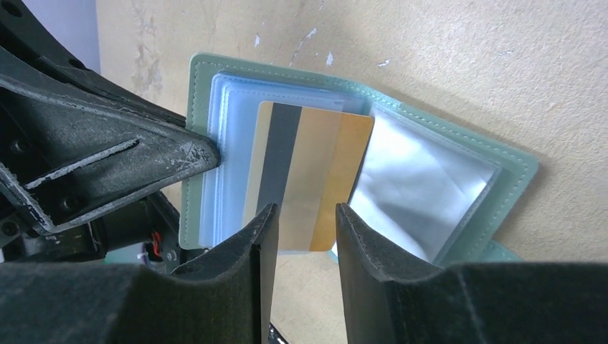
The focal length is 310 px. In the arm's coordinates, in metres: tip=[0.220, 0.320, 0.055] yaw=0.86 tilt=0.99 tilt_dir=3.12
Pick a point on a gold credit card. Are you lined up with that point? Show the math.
Gold credit card: pixel (316, 179)
Going straight down, the gripper lands at: (326, 203)
Gap right in the picture ~ -0.002 m
Gap up in the picture ~ 0.013 m
Picture right, in the arm's axes = (cos(yaw), sin(yaw)) = (cos(0.86), sin(0.86)) = (0.652, 0.758)
Picture up, in the arm's axes = (-sin(yaw), cos(yaw)) = (-0.758, 0.652)
Move = gap right * picture right + gap up * picture up = -0.002 * (0.652, 0.758) + 0.013 * (-0.758, 0.652) = (-0.011, 0.007) m
Goal = tip + move = (0.220, 0.320) + (-0.011, 0.007) = (0.209, 0.327) m
Distance to move = sqrt((-0.011)**2 + 0.007**2) = 0.013 m
Lined up (within 0.02 m)? 0.013 < 0.02, so yes
